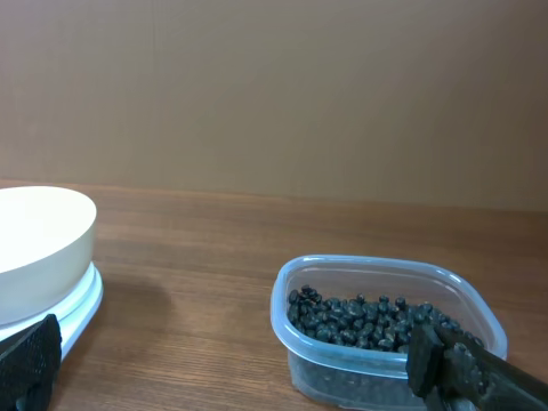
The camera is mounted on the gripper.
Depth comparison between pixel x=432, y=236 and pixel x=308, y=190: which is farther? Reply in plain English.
Pixel x=308, y=190 lies farther out.
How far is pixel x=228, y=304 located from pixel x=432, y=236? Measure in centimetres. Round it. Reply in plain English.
That's roughly 31 centimeters.
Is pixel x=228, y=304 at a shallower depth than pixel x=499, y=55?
Yes.
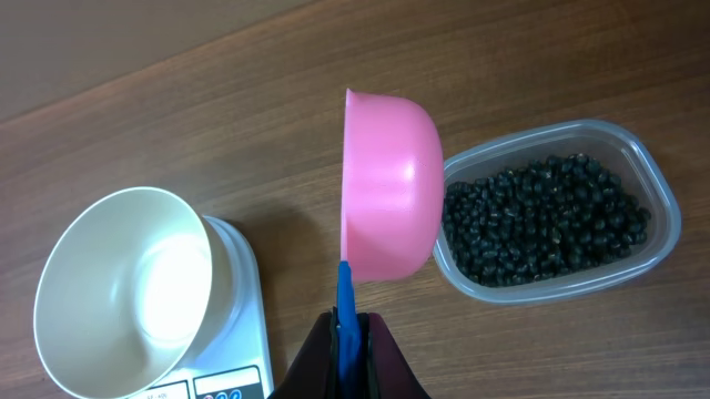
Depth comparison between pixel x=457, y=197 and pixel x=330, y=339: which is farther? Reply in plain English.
Pixel x=457, y=197 lies farther out.
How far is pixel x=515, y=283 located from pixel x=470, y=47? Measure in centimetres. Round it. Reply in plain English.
That's roughly 26 centimeters.
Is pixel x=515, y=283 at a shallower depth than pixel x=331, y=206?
Yes.
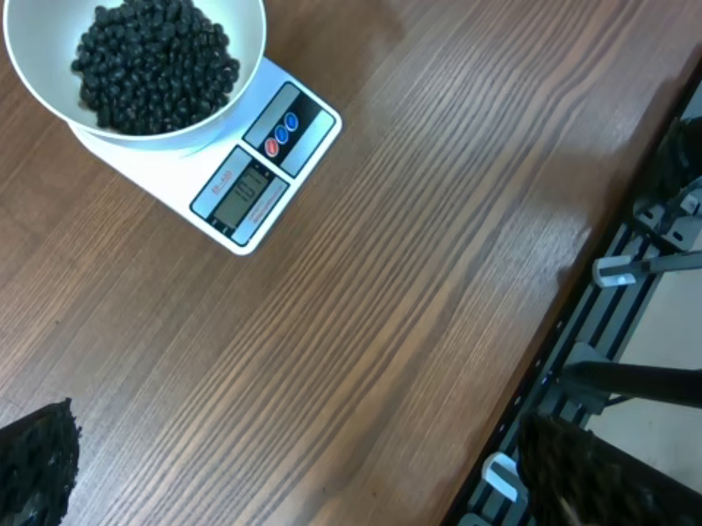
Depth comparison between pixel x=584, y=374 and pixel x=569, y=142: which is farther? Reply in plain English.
Pixel x=569, y=142 lies farther out.
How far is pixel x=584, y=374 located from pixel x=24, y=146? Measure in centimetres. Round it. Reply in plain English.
That's roughly 49 centimeters.
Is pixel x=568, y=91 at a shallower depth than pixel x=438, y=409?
No.
